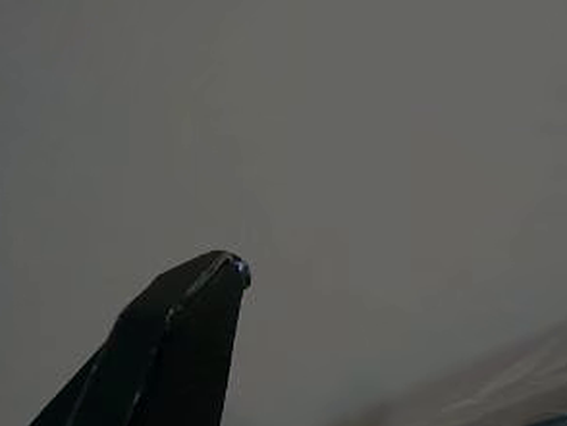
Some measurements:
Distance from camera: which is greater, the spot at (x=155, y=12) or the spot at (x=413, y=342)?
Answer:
the spot at (x=155, y=12)
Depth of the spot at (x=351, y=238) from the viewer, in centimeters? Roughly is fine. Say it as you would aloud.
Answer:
thirty-four centimetres
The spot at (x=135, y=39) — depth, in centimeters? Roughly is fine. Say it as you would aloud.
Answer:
forty centimetres
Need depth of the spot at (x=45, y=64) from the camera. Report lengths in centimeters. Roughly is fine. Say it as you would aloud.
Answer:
forty-one centimetres
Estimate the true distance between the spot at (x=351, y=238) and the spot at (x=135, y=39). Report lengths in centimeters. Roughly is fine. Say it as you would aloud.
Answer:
fifteen centimetres
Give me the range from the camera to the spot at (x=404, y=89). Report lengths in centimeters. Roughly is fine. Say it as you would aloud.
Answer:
thirty-six centimetres
